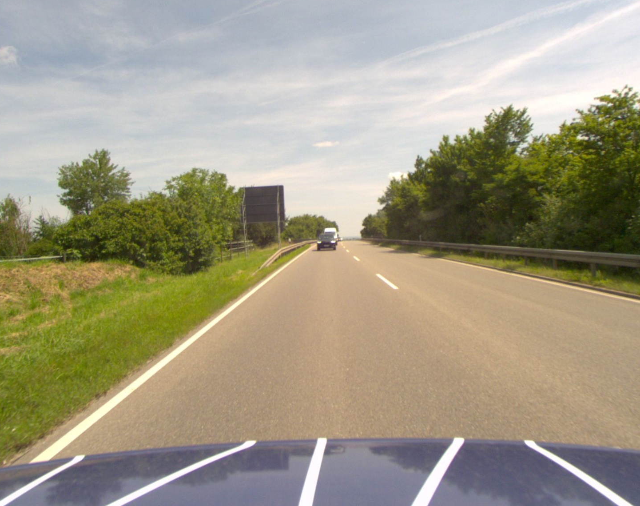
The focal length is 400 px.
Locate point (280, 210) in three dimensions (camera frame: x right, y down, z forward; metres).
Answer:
(-3.34, -3.61, 33.71)

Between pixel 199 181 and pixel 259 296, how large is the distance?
14.1 metres

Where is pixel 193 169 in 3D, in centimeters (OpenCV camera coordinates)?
(-747, -496, 2371)

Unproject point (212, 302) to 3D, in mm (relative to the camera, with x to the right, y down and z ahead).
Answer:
(-2497, 1130, 9379)

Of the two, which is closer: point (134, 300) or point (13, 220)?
point (134, 300)

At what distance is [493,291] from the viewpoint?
10634 mm

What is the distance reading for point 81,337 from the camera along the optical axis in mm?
6676

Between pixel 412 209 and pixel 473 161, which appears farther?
pixel 412 209

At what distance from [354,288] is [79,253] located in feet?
32.0

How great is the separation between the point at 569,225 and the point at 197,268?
16890 mm

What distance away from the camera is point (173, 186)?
978 inches

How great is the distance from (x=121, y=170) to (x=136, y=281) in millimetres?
46689

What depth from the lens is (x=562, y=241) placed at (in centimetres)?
1673

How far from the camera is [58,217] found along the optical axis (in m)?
49.6

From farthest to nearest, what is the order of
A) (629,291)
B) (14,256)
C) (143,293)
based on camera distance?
1. (14,256)
2. (143,293)
3. (629,291)

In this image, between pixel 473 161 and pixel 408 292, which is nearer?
pixel 408 292

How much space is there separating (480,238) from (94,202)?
165ft

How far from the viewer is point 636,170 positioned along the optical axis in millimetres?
13409

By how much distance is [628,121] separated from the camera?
14.4m

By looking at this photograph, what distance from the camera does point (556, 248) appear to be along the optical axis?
53.6 ft

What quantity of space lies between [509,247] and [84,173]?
51.2 metres

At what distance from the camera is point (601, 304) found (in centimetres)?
853

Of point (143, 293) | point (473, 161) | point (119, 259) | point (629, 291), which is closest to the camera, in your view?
point (629, 291)
